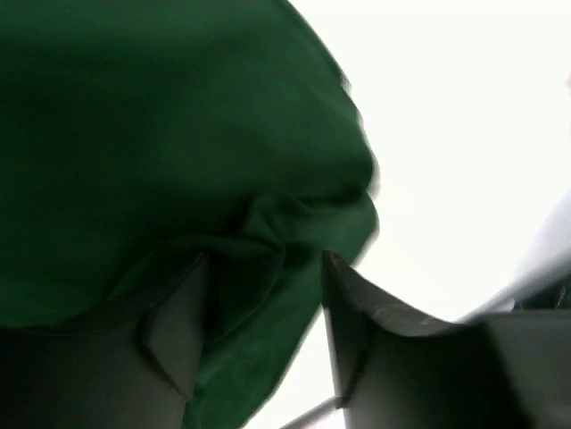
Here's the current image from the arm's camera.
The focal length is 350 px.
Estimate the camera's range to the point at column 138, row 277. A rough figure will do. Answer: Around 14 cm.
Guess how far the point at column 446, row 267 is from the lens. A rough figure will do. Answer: Close to 29 cm.
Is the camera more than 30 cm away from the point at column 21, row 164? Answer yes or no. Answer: no
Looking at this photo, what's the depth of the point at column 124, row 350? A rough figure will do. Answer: Depth: 6 cm.
